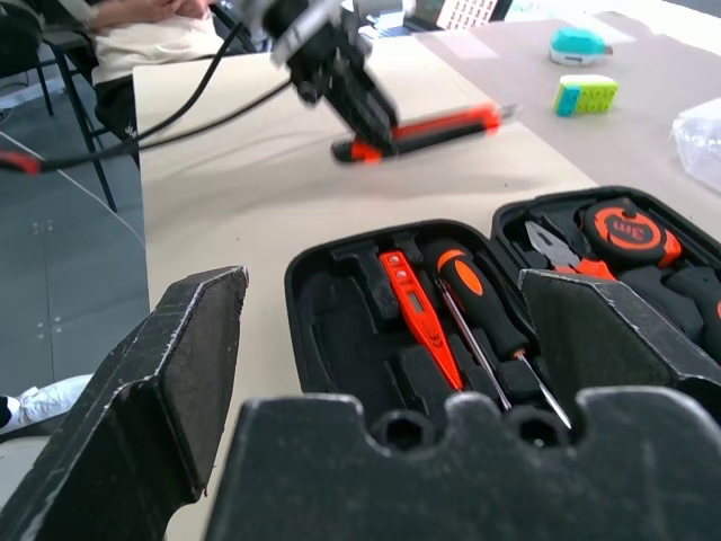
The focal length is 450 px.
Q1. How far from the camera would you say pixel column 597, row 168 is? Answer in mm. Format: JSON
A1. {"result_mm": 409}

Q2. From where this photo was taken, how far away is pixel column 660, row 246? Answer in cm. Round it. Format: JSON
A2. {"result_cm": 30}

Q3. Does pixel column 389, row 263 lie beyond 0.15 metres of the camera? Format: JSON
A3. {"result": true}

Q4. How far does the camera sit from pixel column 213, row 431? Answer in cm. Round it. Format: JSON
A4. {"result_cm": 7}

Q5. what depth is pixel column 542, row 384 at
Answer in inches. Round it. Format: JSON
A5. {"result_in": 9}

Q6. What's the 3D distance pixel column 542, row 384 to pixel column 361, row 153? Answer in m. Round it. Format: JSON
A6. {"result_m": 0.22}

